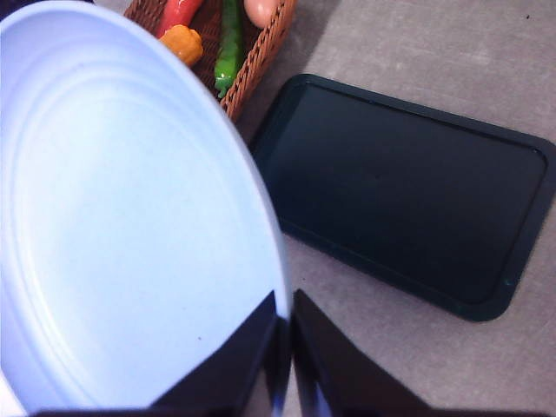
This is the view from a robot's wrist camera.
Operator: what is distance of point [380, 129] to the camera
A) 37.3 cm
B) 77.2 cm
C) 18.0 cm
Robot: A
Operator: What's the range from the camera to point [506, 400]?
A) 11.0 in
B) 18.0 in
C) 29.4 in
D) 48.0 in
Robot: A
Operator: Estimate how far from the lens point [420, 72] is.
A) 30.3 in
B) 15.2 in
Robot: B
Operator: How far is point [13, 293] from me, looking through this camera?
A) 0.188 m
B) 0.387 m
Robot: A
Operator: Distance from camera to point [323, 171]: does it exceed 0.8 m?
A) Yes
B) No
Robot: B
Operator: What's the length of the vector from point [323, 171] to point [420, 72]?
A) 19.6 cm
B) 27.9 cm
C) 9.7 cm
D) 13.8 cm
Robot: D
